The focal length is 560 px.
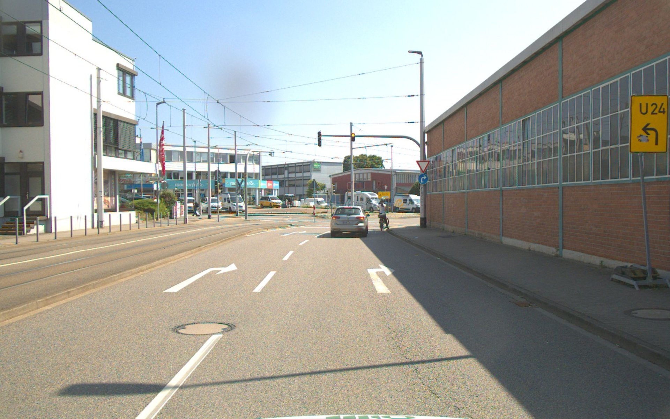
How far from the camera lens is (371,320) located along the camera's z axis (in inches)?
298

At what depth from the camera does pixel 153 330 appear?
272 inches

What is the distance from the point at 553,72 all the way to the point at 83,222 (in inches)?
1082

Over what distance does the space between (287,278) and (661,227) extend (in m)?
7.13

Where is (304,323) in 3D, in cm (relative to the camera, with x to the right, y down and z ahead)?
(-47, 147, 741)

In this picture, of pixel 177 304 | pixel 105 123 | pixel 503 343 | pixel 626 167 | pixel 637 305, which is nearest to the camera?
pixel 503 343

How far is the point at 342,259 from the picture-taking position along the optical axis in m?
16.1

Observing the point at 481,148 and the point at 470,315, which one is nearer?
the point at 470,315

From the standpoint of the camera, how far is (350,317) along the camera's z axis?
7.80 meters

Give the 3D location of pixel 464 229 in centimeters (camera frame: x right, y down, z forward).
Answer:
(540, 95, 2444)

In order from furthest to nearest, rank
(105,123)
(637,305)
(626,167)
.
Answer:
(105,123)
(626,167)
(637,305)

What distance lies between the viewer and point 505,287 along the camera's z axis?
10679mm

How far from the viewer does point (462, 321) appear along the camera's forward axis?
7563 millimetres

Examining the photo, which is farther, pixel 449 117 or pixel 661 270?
pixel 449 117

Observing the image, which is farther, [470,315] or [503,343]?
[470,315]

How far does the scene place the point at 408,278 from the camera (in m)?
12.0

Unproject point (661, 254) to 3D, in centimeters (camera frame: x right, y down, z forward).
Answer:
(564, 81, 989)

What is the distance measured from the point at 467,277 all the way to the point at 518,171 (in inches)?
258

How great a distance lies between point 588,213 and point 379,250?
801cm

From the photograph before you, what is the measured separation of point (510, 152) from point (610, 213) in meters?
6.66

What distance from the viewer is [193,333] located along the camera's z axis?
6.83 metres

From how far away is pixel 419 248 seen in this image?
20039 millimetres

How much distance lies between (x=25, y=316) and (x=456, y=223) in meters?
20.8
